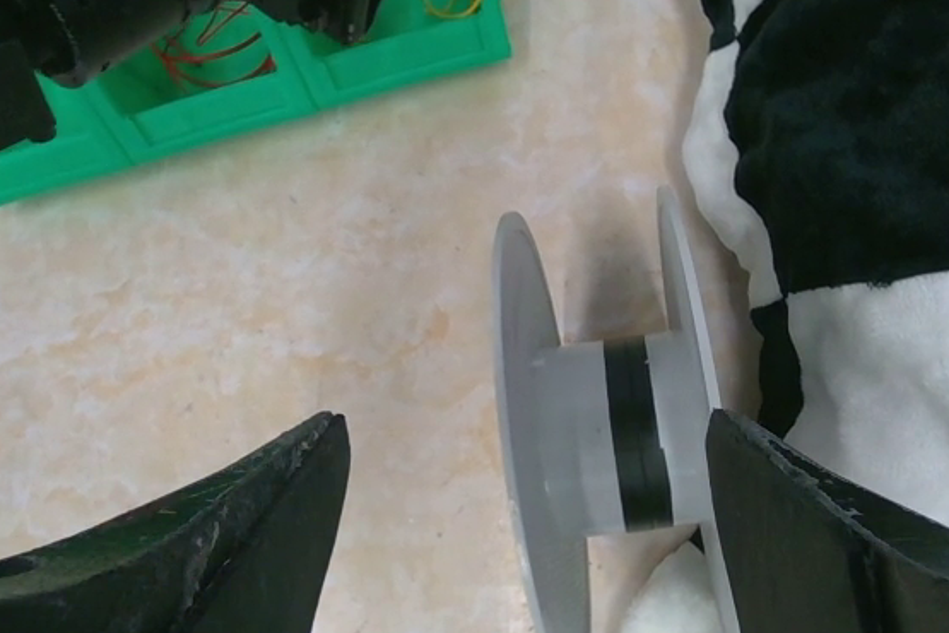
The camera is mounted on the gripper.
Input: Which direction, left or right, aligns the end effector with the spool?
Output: Right
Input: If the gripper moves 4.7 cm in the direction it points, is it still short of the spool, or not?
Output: Yes
